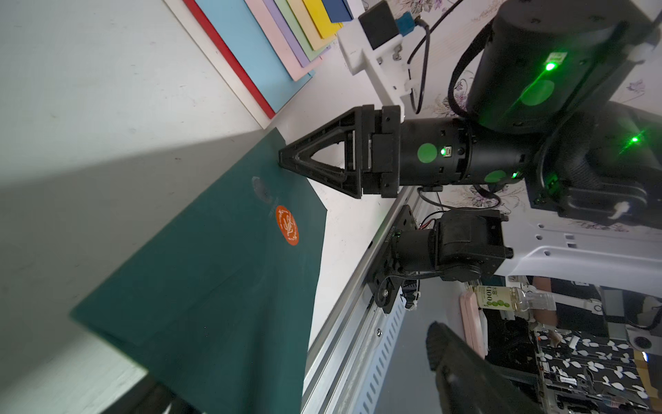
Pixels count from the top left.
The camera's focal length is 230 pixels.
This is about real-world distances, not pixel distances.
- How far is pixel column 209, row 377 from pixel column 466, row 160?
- ~0.205 m
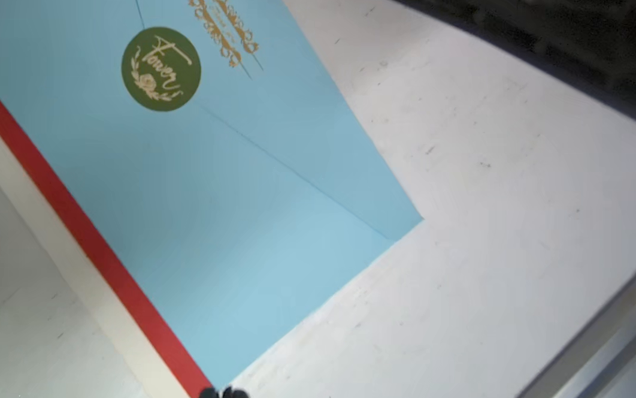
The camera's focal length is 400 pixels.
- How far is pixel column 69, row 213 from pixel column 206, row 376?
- ~0.084 m
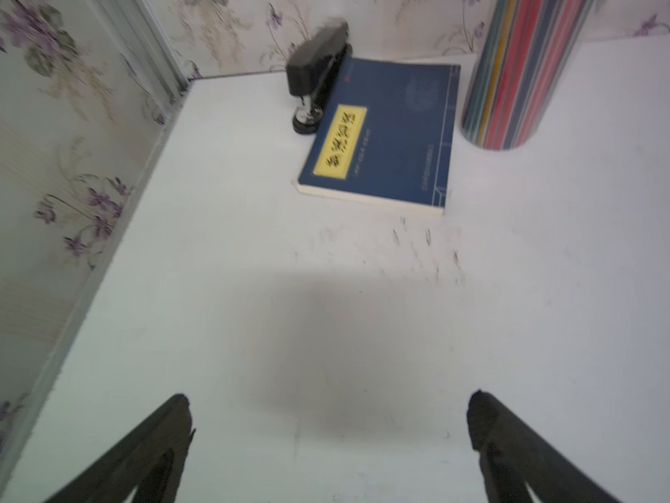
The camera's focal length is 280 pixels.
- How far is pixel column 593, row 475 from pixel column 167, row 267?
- ~0.308 m
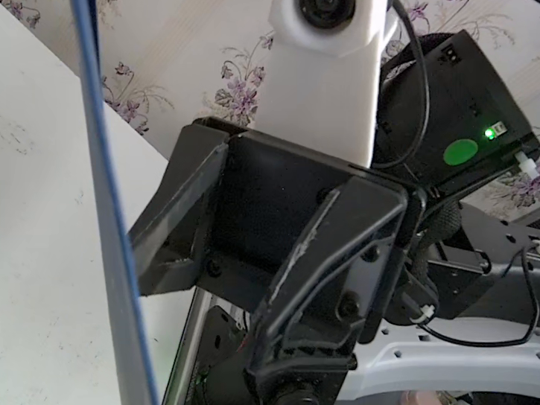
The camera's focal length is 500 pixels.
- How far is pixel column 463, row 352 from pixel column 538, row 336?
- ~0.051 m
